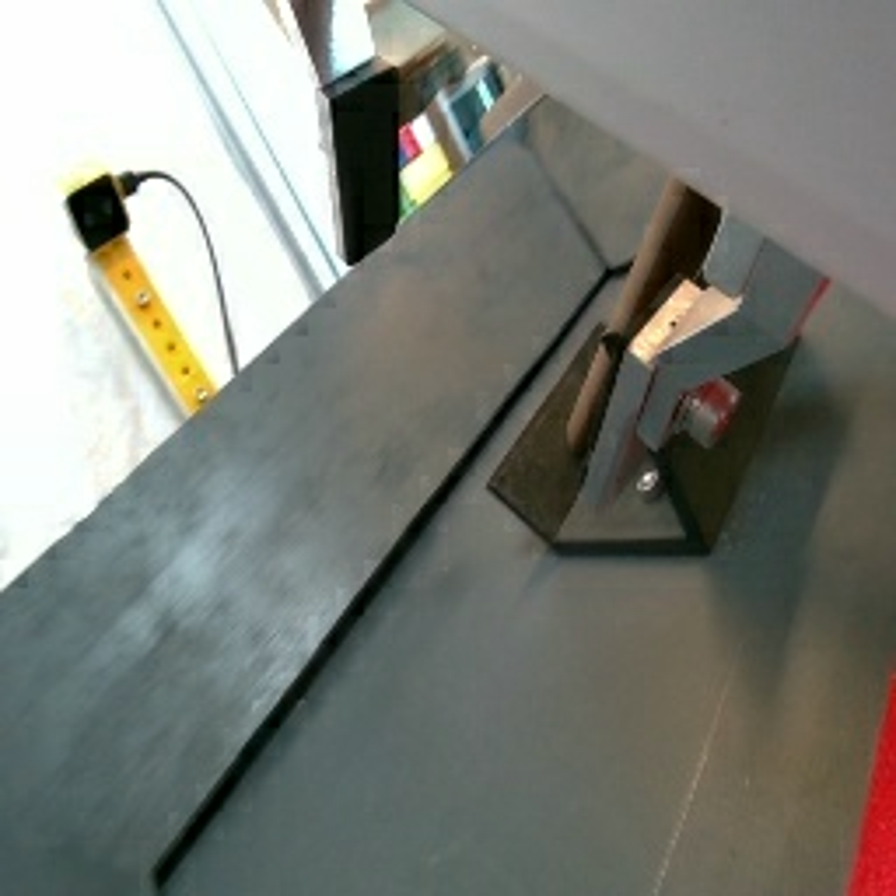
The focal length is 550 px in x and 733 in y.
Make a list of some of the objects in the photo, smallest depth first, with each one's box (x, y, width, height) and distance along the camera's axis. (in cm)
1. small black camera: [66, 175, 64, 77], 45.3 cm
2. yellow perforated bracket: [88, 234, 129, 179], 48.3 cm

